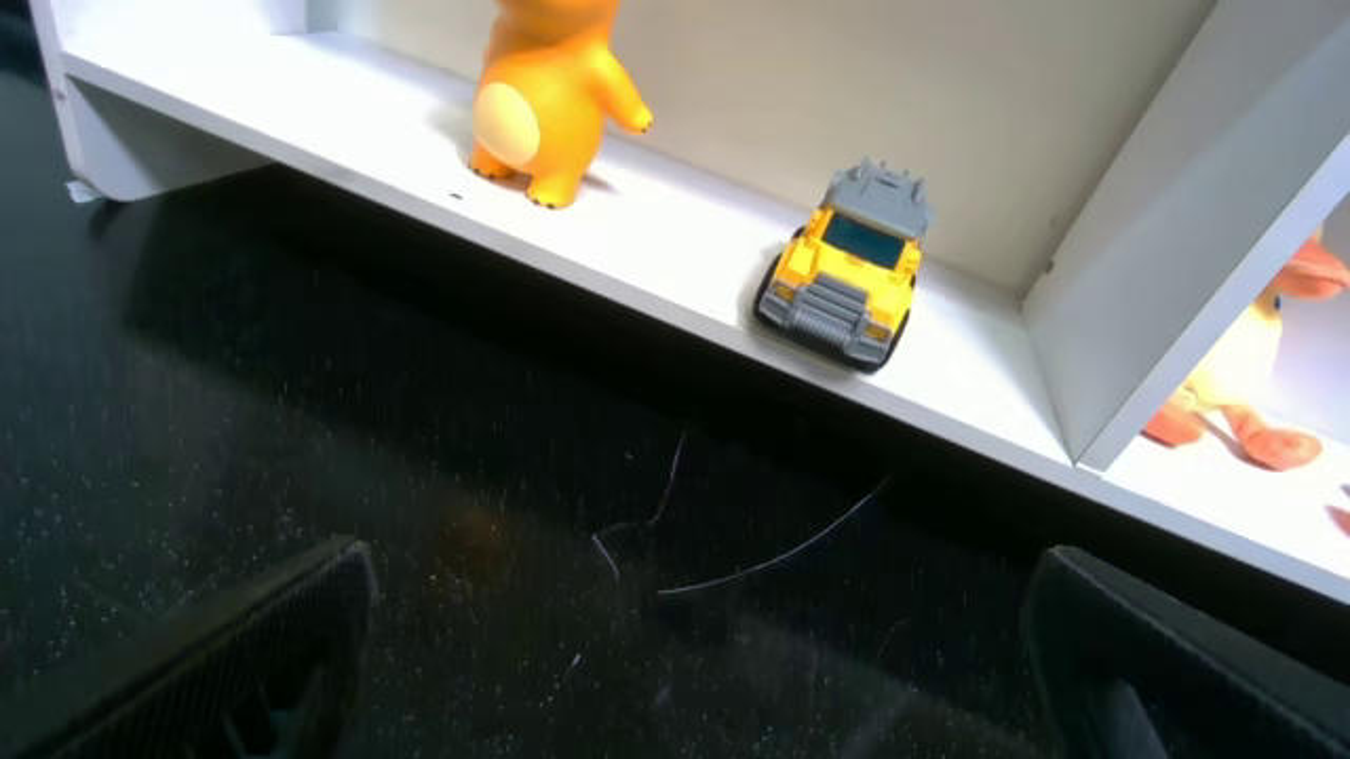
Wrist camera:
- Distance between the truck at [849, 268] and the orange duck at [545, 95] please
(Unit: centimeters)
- approx 16.1cm
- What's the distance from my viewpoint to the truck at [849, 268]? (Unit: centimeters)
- About 27.8cm.
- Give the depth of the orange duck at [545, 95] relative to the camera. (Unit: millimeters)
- Looks like 316mm.
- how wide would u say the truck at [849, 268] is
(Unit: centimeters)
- 5.5cm
